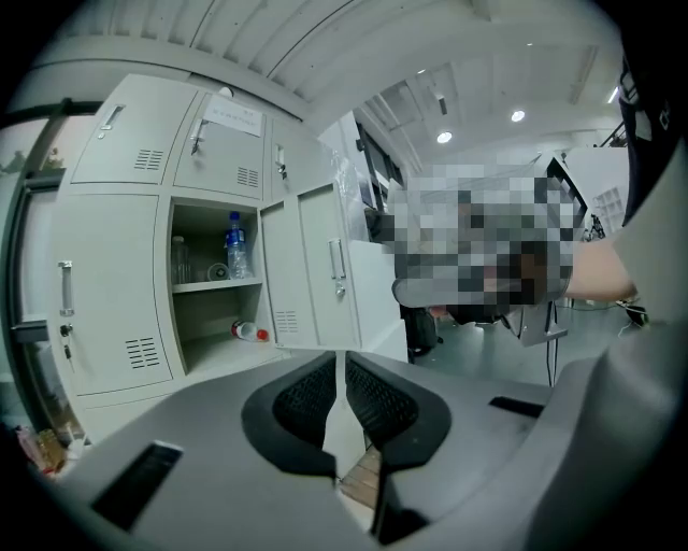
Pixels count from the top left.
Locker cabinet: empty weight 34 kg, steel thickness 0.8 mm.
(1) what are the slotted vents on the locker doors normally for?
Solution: They let air circulate inside the locker when the door is shut.
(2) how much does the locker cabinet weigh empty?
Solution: The locker cabinet weighs 34 kg empty.
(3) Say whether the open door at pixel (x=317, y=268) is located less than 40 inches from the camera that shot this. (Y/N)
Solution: Y
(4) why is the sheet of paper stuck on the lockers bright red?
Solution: It isn't red, the paper stuck on the lockers is white.
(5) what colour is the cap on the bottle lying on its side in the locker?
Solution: Red
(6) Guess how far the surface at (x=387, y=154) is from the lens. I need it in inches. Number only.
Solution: 172.1
